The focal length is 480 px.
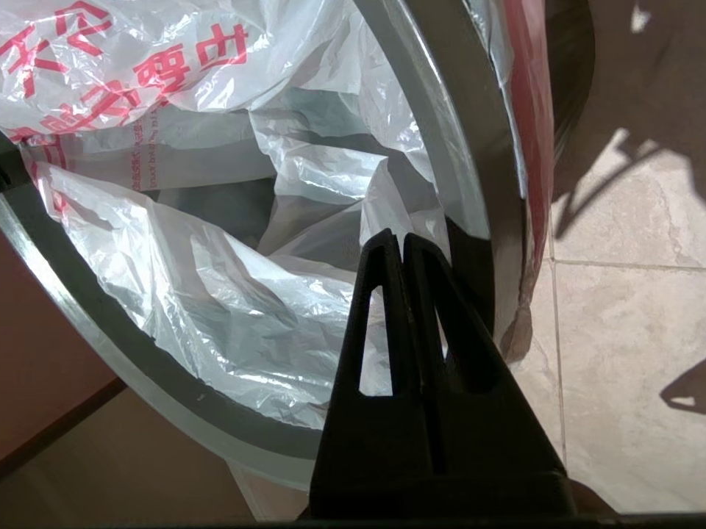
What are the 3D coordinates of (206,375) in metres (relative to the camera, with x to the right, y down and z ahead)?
(-0.069, 0.053, 0.226)

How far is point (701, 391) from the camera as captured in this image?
14.70 inches

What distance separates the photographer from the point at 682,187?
31.3 centimetres

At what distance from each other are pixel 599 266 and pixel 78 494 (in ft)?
2.808

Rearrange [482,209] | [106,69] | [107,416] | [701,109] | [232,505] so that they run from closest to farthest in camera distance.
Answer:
[482,209], [106,69], [701,109], [107,416], [232,505]

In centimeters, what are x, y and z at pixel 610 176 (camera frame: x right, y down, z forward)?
(18.8, -6.5, 33.7)

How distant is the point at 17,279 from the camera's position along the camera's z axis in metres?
0.624

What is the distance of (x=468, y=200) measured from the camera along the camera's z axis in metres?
0.103

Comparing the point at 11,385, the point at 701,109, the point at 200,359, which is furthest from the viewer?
the point at 11,385

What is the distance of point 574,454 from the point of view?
48.0 cm

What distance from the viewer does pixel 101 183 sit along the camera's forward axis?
0.707 feet

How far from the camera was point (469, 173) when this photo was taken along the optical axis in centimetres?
10.1

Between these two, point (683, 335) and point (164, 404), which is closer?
point (164, 404)

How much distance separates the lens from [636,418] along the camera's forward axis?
16.45 inches

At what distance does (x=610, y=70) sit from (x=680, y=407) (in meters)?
0.286

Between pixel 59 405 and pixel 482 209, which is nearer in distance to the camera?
pixel 482 209

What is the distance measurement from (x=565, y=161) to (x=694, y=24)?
11.1 centimetres

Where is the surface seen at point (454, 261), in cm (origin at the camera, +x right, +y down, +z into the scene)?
(2.5, -0.1, 11.3)

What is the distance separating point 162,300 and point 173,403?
0.056 m

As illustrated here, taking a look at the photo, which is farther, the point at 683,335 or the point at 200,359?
the point at 683,335

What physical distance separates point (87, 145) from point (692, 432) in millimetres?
492

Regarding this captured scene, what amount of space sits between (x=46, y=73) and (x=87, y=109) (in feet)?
0.055

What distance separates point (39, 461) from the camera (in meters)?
0.732
